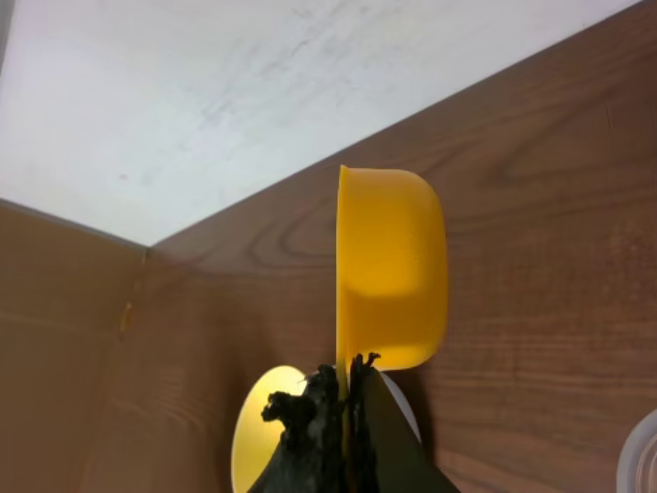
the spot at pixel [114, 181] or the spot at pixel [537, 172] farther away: the spot at pixel [114, 181]
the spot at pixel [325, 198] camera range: 55.1 centimetres
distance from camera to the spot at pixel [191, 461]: 59.7 centimetres
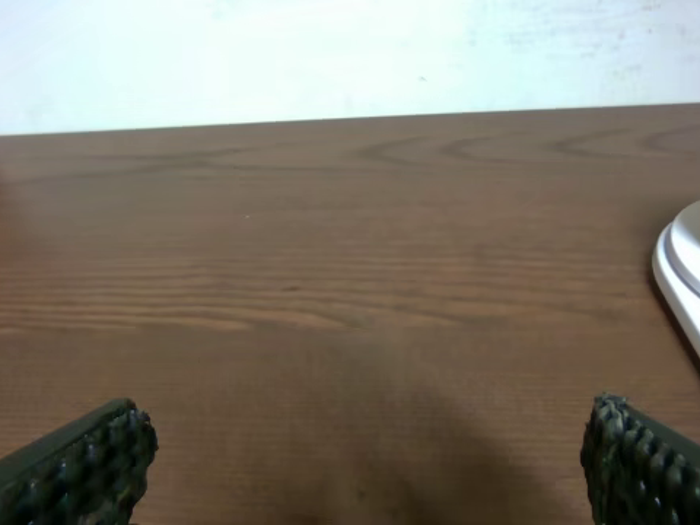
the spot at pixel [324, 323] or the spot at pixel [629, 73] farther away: the spot at pixel [629, 73]
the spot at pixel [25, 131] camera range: 61.4 centimetres
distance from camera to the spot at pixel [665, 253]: 29.1 centimetres
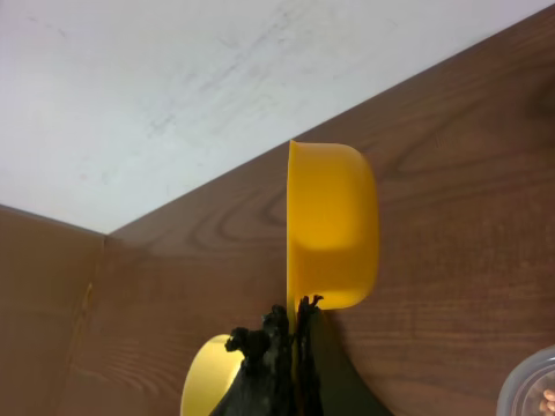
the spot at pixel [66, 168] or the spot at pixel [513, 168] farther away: the spot at pixel [66, 168]
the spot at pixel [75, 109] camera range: 51.7 centimetres
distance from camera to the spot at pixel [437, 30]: 34.5 centimetres
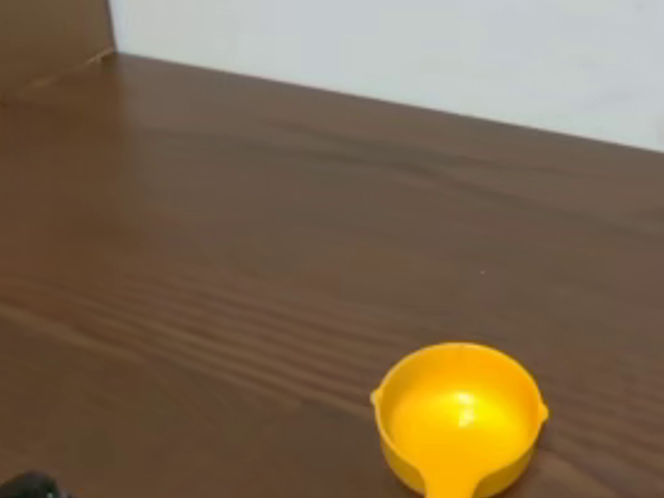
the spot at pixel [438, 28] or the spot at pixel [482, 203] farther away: the spot at pixel [438, 28]
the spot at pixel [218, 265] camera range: 45.1 centimetres
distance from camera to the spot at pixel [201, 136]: 59.4 centimetres
